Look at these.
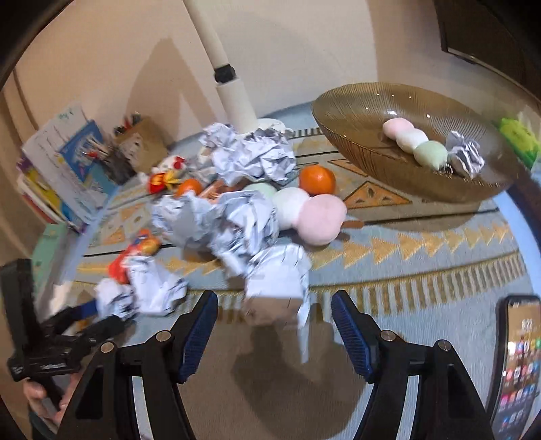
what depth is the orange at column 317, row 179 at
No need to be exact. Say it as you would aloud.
nineteen centimetres

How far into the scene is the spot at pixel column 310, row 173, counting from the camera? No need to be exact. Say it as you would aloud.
nineteen centimetres

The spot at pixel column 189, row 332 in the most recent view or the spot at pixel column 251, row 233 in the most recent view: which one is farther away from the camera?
the spot at pixel column 251, row 233 in the most recent view

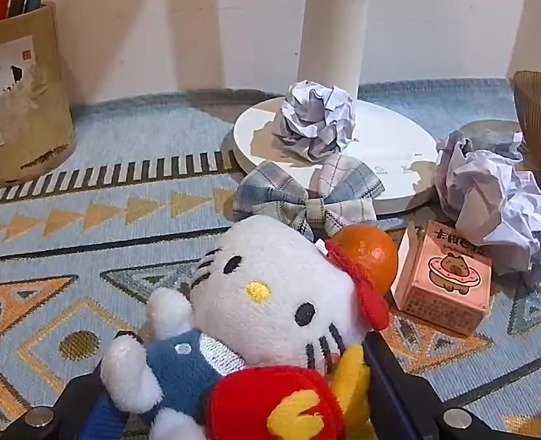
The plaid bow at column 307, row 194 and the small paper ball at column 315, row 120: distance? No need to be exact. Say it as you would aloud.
five centimetres

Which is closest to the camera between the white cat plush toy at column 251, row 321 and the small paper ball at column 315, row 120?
the white cat plush toy

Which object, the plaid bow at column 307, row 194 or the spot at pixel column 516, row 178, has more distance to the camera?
the plaid bow at column 307, row 194

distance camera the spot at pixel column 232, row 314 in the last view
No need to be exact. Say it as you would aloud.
ten centimetres

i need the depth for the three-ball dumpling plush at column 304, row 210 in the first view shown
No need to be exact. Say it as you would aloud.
seventeen centimetres

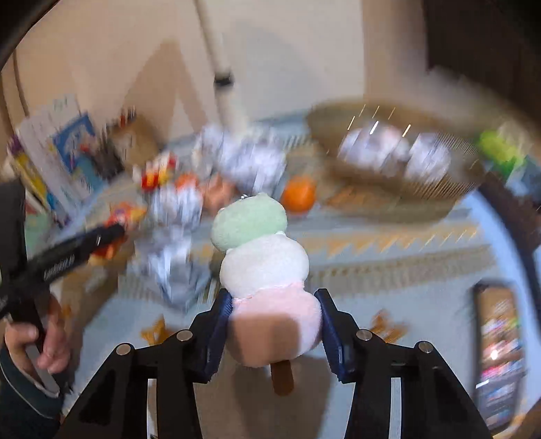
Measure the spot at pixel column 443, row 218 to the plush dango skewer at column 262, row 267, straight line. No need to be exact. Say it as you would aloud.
twenty-four centimetres

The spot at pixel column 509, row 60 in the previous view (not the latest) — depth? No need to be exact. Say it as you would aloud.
thirty-eight centimetres

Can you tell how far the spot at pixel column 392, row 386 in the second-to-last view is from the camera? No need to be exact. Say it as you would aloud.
nine centimetres

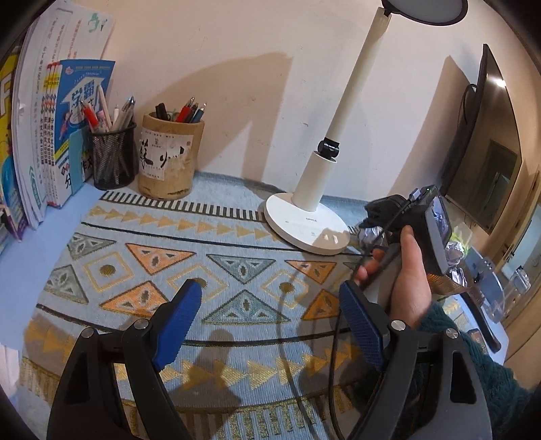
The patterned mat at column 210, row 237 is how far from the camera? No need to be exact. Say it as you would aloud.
twenty-five centimetres

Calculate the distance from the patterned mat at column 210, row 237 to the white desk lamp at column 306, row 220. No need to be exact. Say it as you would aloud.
fifteen centimetres

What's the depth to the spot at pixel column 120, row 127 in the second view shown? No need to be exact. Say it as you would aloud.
thirty centimetres

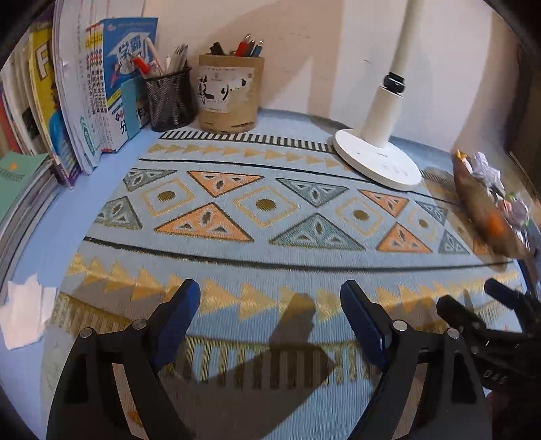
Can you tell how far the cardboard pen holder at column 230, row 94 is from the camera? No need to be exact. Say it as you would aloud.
twenty-three centimetres

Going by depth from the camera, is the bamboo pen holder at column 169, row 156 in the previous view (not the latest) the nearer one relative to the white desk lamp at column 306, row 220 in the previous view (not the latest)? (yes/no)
yes

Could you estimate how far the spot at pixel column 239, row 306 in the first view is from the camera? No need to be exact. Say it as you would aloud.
seventeen centimetres

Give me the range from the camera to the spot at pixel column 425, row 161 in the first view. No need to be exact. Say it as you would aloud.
eighteen centimetres

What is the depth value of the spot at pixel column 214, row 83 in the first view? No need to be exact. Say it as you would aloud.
thirty-one centimetres

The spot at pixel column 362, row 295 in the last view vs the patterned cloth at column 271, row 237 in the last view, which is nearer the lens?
the spot at pixel column 362, row 295 in the last view

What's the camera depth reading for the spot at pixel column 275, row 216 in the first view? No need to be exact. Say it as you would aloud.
eighteen centimetres

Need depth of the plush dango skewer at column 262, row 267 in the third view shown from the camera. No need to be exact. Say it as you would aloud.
eleven centimetres

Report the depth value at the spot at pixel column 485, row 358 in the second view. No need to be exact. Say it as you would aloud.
sixteen centimetres

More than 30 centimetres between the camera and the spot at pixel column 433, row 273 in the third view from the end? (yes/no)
no

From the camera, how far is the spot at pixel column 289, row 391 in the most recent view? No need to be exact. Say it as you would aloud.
nine centimetres

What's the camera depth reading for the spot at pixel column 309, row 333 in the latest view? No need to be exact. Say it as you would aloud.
twelve centimetres

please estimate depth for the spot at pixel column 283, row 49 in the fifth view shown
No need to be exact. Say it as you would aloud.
twenty-four centimetres

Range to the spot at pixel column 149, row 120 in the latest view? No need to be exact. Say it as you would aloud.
twenty-nine centimetres

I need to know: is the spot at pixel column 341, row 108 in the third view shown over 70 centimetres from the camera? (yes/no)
no

